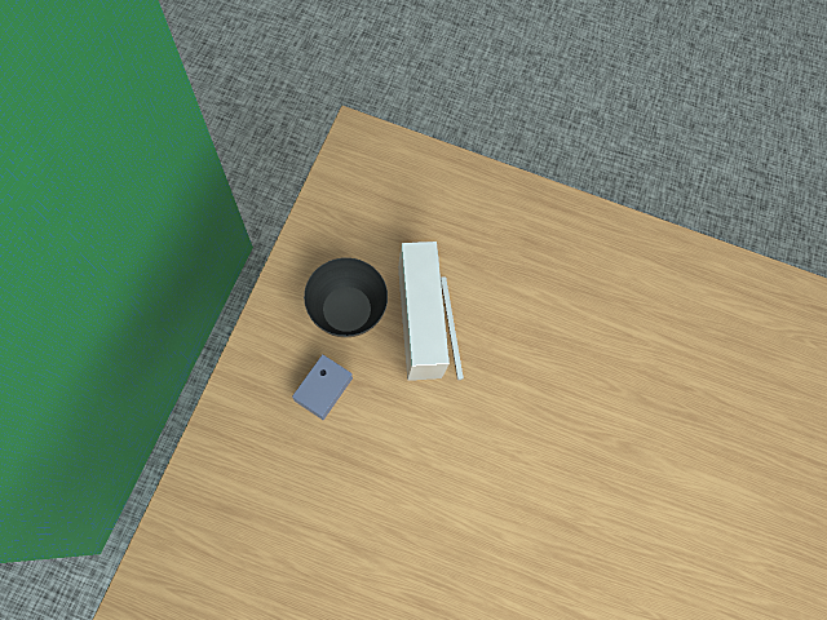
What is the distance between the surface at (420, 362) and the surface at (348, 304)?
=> 7.4 in
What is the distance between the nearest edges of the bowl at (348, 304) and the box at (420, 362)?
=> 1.0 in
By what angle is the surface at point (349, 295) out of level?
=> 0 deg
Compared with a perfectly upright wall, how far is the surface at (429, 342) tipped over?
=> 90 deg
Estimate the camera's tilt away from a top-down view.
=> 19 deg
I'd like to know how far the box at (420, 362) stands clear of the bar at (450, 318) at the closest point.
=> 0.6 in
